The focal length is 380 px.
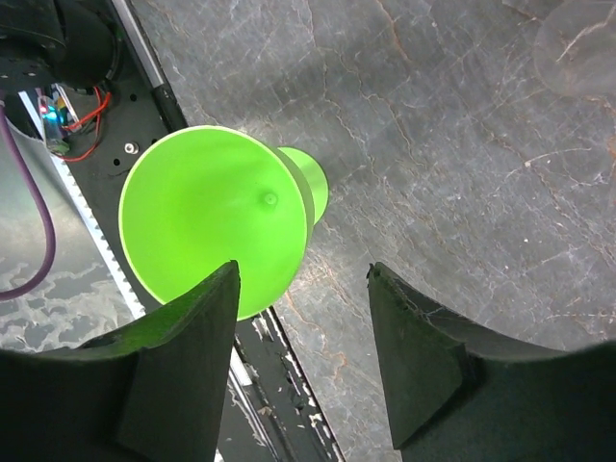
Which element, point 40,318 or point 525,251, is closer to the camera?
point 525,251

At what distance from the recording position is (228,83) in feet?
1.007

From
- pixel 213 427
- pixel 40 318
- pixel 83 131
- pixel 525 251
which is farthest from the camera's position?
pixel 40 318

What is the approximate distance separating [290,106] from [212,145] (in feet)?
0.477

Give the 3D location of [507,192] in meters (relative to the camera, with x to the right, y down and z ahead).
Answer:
(0.158, -0.032, 0.294)

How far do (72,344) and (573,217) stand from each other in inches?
18.48

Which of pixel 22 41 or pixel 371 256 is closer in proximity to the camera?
pixel 22 41

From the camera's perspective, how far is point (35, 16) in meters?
0.201

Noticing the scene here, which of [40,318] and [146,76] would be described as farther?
[40,318]

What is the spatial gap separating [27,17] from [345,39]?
0.202 meters

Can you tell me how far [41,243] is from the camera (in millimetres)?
357

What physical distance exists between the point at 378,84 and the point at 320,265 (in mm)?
154

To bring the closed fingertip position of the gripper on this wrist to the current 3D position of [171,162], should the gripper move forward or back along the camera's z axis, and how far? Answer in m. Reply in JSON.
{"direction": "forward", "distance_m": 0.021}

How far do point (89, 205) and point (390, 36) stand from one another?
0.968ft

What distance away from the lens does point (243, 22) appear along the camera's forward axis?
296mm

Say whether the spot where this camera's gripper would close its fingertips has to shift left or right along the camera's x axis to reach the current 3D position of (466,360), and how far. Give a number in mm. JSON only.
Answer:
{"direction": "right", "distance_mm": 27}

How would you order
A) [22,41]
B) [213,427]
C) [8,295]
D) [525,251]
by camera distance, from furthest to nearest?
[525,251]
[8,295]
[22,41]
[213,427]

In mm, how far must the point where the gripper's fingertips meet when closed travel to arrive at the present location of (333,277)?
181

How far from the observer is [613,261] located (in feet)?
0.964

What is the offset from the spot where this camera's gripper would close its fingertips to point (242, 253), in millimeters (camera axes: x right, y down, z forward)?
(-36, -4, 68)

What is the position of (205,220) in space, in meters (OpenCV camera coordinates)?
(-0.058, -0.006, 0.214)

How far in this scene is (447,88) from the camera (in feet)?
0.938

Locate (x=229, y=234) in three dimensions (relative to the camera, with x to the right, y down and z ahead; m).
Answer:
(-0.047, 0.001, 0.226)

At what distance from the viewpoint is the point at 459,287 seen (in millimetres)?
314

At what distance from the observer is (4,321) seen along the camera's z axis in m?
0.377

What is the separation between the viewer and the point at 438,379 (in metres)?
0.070

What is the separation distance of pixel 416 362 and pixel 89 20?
0.314 metres
